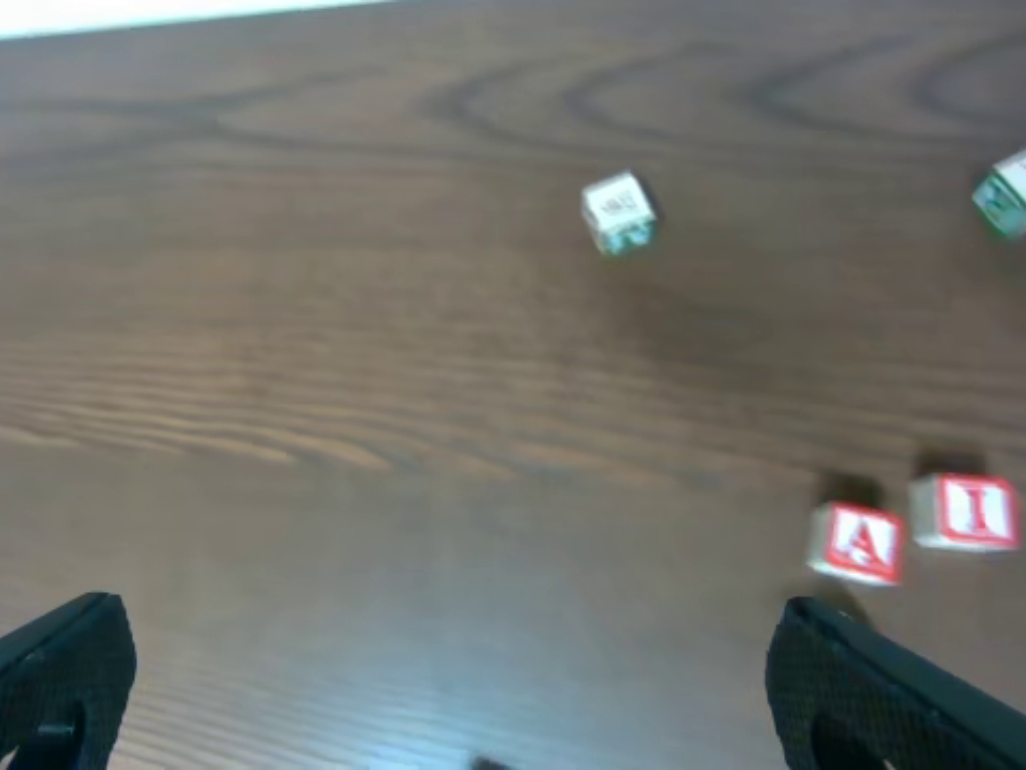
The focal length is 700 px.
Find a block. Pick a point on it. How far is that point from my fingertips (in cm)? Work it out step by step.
Where the fingertips would meet: pixel (436, 631), depth ~ 9.5 cm
Block: pixel (962, 503), depth ~ 31.4 cm
Forward = object depth - fingertip depth = 31.4 - 9.5 = 21.9 cm
Right of the fingertips ~ 23.8 cm
Down from the fingertips ~ 2.0 cm
Straight-line distance = sqrt(forward**2 + right**2 + down**2) = sqrt(21.9**2 + 23.8**2 + 2.0**2) = 32.4 cm
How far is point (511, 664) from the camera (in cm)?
36.4
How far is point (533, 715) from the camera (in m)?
0.354
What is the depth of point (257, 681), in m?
0.389
